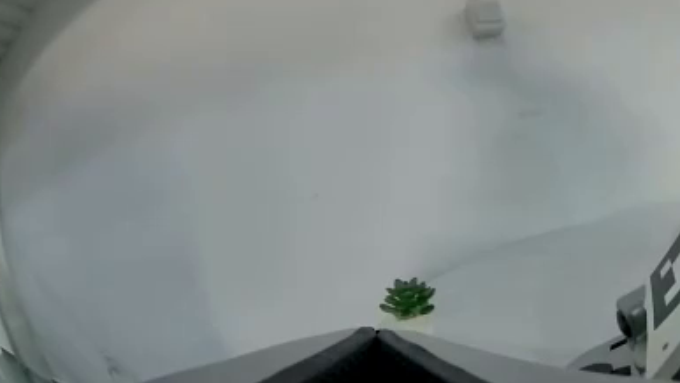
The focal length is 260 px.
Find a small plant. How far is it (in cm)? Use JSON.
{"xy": [408, 303], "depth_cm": 33.4}
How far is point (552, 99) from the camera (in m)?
0.60
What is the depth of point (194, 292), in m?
0.74
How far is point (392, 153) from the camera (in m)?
0.65
